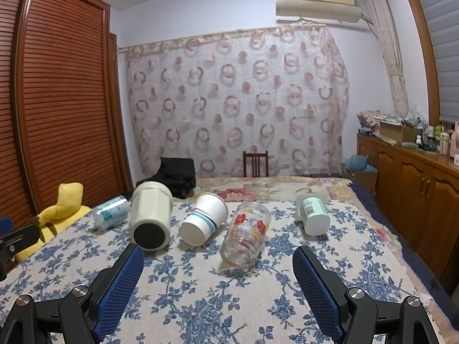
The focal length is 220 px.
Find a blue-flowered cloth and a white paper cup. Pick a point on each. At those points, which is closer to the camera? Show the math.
Blue-flowered cloth: pixel (209, 337), depth ≈ 19.4 cm
White paper cup: pixel (209, 213), depth ≈ 37.2 cm
Depths: 19.4 < 37.2
Closer to the camera: blue-flowered cloth
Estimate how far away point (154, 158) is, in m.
2.330
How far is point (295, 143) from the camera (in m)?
2.037
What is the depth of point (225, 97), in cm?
202.2
